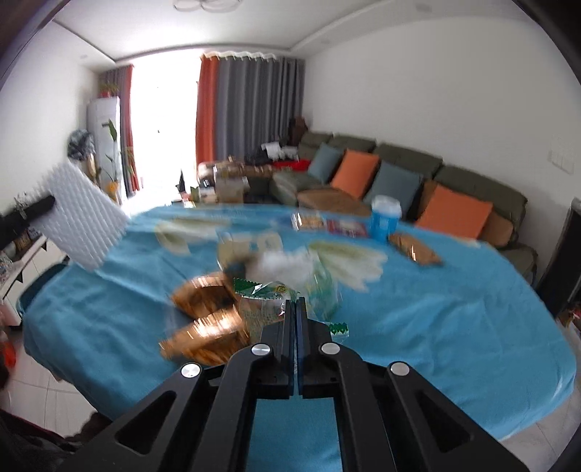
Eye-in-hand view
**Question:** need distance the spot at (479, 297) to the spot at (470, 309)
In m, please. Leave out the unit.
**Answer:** 0.053

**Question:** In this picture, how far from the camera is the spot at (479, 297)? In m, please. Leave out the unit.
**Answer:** 0.265

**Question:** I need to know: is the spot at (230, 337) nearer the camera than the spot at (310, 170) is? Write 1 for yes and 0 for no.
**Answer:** 1

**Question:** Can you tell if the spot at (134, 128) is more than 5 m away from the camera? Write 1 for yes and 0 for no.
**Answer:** 0

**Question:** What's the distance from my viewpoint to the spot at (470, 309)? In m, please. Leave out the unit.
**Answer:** 0.241

